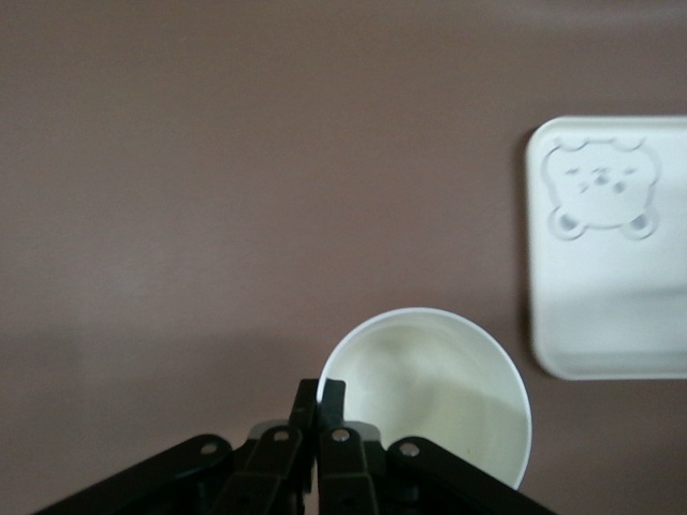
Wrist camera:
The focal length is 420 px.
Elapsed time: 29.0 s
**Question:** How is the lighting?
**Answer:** Dim, with soft shadows.

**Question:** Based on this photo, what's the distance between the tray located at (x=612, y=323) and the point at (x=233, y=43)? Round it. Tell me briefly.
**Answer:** Best guess: 41 centimeters.

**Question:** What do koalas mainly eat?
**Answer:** Koalas mainly eat eucalyptus leaves.

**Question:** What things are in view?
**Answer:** A white cup at a black gripper's fingertips and a white tray with a bear design, on a brown surface.

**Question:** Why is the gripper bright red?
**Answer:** It isn't red; it's black.

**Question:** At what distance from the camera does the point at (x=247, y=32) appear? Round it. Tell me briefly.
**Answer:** It's about 37 centimeters away.

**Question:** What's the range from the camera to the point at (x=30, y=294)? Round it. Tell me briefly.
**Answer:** Depth: 35 centimeters.

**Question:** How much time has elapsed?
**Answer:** 29.0 seconds

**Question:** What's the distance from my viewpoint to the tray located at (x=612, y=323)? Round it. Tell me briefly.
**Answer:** 35 centimeters from the camera.

